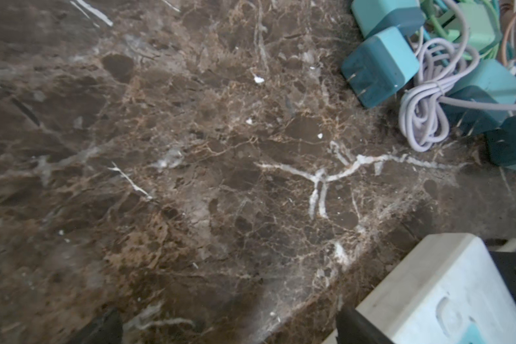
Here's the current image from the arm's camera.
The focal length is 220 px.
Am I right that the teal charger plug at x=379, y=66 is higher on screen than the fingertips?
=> Yes.
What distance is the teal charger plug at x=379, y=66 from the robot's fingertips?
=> 18.4 cm away.
